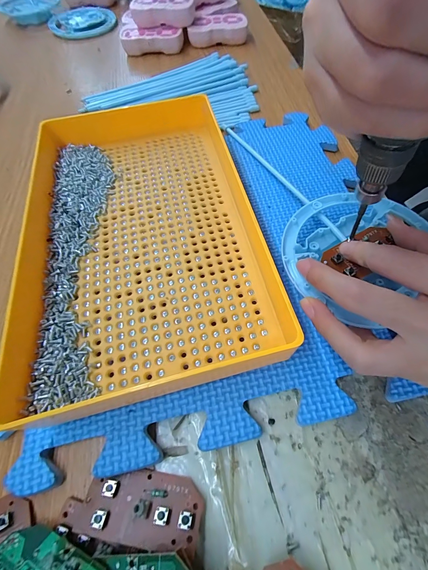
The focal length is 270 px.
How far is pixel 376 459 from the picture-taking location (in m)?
0.144

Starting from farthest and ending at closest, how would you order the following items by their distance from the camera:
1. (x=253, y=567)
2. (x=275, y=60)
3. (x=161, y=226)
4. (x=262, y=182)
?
1. (x=275, y=60)
2. (x=262, y=182)
3. (x=161, y=226)
4. (x=253, y=567)

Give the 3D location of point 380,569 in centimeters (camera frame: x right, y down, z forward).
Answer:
(7.7, 13.0, 12.3)

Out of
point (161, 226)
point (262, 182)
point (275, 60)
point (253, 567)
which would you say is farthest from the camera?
point (275, 60)

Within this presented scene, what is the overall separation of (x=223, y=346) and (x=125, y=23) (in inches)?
20.00

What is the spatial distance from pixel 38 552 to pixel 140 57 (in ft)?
1.747

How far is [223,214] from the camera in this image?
21.1cm

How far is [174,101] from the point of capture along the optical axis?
24.7 centimetres

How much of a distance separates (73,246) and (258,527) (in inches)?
8.05

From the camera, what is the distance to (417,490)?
0.135 metres

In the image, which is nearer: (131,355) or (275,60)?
(131,355)

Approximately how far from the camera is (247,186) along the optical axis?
23.8 centimetres

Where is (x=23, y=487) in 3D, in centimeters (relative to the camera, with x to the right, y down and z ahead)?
(-9.6, 10.2, 15.0)

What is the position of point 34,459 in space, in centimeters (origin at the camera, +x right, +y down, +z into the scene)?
(-9.5, 9.2, 15.6)

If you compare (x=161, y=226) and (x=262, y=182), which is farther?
(x=262, y=182)

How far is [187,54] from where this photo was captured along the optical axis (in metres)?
0.399

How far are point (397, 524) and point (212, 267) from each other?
16.8 centimetres

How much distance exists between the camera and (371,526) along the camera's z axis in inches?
5.16

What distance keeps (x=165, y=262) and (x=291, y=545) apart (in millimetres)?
169

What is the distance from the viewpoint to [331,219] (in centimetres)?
19.3

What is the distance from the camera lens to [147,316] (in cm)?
17.6

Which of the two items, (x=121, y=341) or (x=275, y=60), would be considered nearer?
(x=121, y=341)

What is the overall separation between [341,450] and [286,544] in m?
0.051
